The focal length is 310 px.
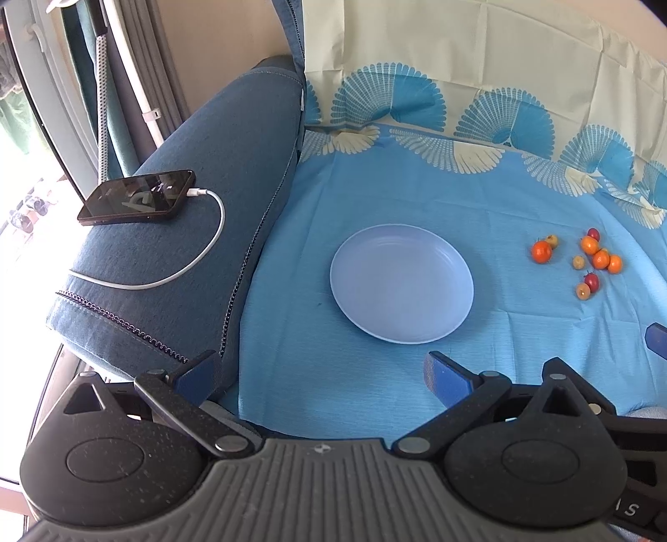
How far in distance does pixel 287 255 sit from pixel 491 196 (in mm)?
411

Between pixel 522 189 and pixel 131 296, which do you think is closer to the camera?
pixel 131 296

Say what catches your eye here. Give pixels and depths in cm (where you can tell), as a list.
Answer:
- blue sofa armrest (200,234): 31.6 cm
- black phone (137,197): 30.6 cm
- empty pale blue plate (402,288): 41.9 cm
- white charging cable (175,275)

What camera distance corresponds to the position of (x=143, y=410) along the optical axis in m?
0.083

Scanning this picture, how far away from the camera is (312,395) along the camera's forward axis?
0.342 m

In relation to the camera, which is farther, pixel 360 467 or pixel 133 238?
pixel 133 238

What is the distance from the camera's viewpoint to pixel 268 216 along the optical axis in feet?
1.593

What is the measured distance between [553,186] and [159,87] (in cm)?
111.5

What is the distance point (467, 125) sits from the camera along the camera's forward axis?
595mm

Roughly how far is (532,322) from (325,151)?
513 mm

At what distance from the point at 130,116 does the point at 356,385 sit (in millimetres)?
846

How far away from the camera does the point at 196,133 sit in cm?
40.9

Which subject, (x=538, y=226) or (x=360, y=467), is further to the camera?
(x=538, y=226)

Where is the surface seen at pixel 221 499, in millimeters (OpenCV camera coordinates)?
(-19, 39, 43)

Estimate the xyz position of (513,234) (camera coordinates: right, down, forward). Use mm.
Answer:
(336, -80, 477)

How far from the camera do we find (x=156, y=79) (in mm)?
696

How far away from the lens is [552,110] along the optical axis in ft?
1.665

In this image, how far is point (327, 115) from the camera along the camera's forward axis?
62.9 cm
